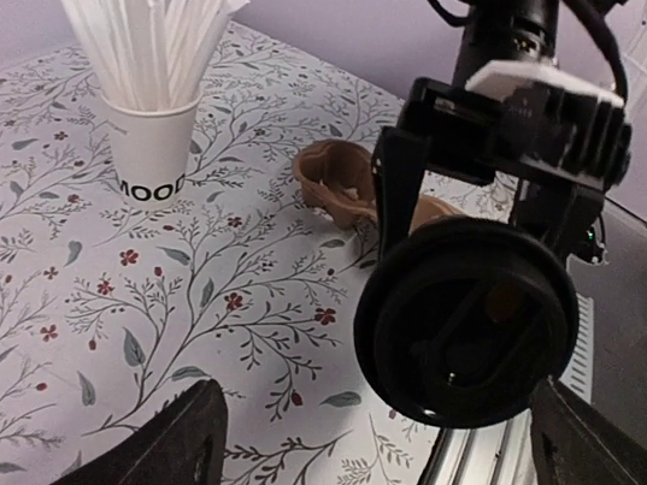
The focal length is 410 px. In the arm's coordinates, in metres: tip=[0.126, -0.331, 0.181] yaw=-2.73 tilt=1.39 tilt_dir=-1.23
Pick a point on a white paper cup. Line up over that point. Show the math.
White paper cup: pixel (148, 141)
Where the gripper would land: below the image
Error right in the image ≈ -0.153 m
Error up in the image ≈ 0.207 m
Image right, in the arm's axes = (cos(yaw), sin(yaw)) = (cos(-2.73), sin(-2.73)) = (-0.916, -0.400)
Image up, in the arm's axes = (-sin(yaw), cos(yaw)) = (0.400, -0.916)
Move = error right × image right + error up × image up = -0.153 × (-0.916, -0.400) + 0.207 × (0.400, -0.916) = (0.223, -0.128) m
New position = tip + move = (0.126, -0.331) + (0.223, -0.128) = (0.349, -0.459) m
Distance to move = √(0.223² + (-0.128)²) = 0.257 m
Already lined up (within 0.02 m)? 0.257 ≥ 0.02, so no
